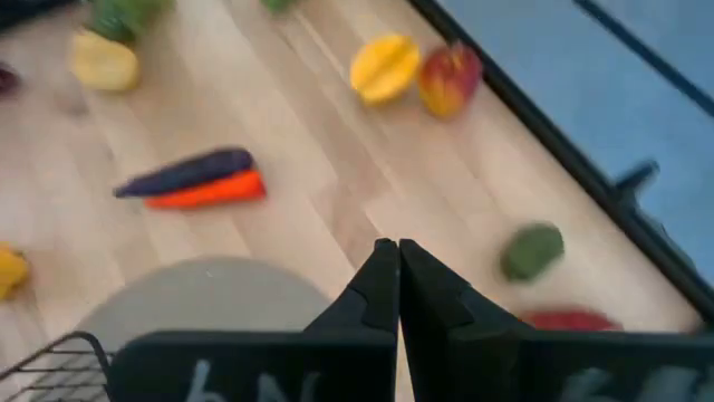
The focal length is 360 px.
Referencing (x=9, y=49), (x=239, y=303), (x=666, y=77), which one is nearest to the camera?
(x=239, y=303)

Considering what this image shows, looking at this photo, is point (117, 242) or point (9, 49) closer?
point (117, 242)

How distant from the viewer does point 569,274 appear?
416 mm

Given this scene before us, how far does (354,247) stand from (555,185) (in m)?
0.267

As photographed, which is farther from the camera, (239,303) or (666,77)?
(666,77)

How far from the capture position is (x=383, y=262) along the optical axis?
8.8 centimetres

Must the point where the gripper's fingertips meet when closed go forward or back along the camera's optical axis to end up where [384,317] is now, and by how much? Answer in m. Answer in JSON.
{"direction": "back", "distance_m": 0.047}

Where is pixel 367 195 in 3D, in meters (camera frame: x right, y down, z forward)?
(0.017, -0.005, 0.450)

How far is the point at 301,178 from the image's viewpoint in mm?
458

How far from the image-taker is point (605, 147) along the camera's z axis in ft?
4.263

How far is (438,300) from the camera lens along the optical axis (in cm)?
6.9

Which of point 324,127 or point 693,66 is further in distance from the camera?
point 693,66

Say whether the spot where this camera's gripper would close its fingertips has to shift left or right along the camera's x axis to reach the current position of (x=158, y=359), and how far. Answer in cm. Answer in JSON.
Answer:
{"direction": "left", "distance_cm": 2.8}

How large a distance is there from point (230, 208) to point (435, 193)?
258mm

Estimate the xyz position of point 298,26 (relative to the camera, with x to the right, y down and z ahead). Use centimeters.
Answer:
(-8.3, -26.2, 53.5)

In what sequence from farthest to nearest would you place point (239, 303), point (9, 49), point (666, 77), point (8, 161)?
point (666, 77)
point (9, 49)
point (8, 161)
point (239, 303)

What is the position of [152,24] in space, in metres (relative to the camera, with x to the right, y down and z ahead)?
(-0.308, -0.269, 0.540)

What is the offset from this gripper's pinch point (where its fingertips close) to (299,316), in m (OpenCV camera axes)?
(-0.072, 0.113, 0.295)

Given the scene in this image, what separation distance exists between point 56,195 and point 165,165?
140 millimetres

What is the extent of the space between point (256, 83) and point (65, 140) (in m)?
0.266

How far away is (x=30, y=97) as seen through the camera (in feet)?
1.630

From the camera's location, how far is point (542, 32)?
1.470 m

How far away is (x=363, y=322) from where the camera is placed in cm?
6.1

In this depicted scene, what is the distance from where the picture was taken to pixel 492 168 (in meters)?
0.459

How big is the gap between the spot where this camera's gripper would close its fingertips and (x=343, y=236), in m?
0.327

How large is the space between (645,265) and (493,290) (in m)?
0.186

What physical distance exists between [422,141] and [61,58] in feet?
1.763
